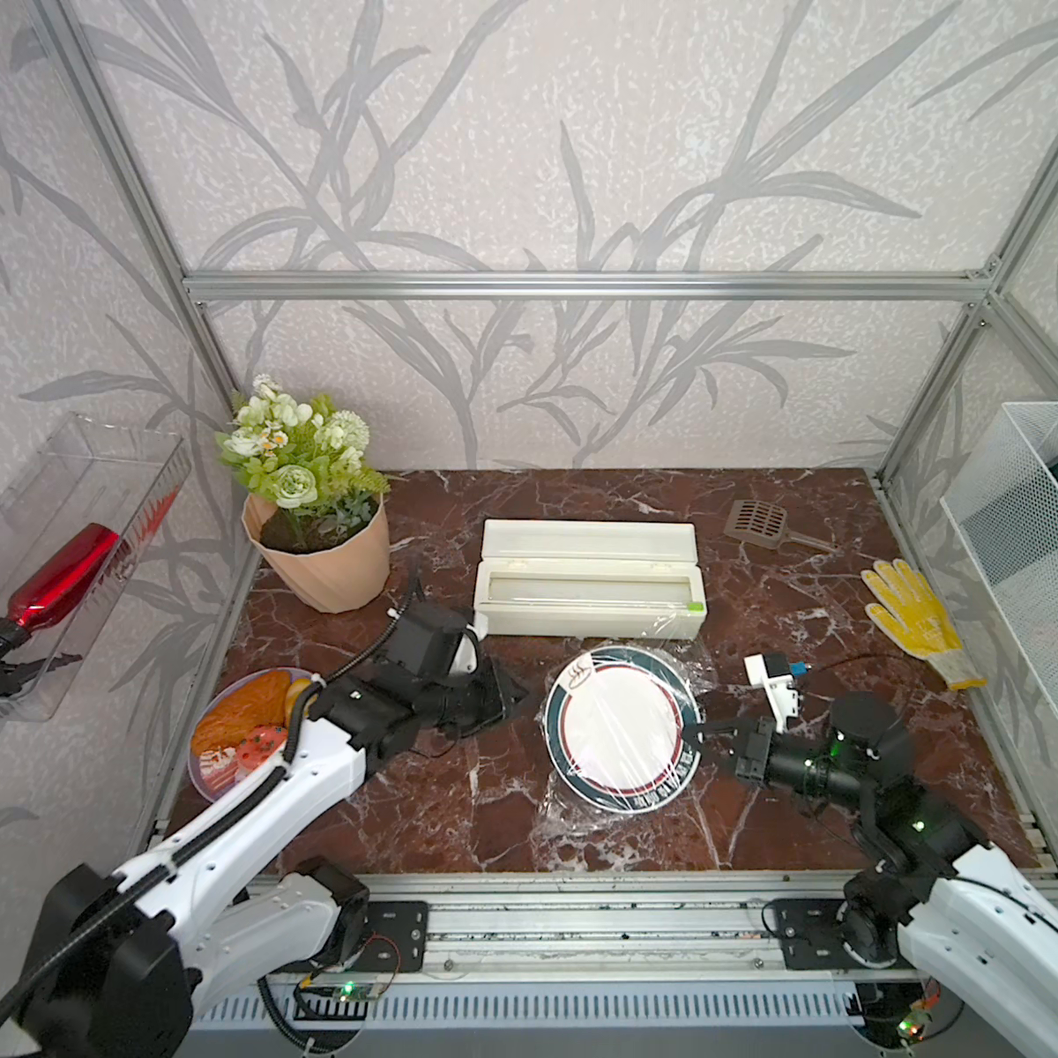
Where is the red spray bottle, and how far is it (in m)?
(79, 565), 0.654 m
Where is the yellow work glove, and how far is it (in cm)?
(914, 619), 102.4 cm
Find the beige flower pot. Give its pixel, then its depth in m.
(350, 575), 0.932 m
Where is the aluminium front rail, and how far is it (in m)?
(551, 926), 0.763 m
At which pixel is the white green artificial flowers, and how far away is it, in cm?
(300, 461), 85.6 cm
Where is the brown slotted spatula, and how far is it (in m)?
(763, 525), 1.122 m
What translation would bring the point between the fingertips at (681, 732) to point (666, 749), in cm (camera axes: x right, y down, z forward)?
-1.7, 1.9, -0.4
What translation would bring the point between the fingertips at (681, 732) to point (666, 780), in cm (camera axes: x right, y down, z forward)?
-2.1, 4.5, -2.6
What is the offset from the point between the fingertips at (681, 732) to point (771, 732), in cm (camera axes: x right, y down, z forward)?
7.9, -2.2, -7.2
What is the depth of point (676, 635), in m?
0.83
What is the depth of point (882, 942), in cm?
66.1
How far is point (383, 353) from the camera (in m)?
1.07
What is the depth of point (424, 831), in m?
0.83
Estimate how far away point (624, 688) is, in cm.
75.5
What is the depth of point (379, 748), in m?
0.57
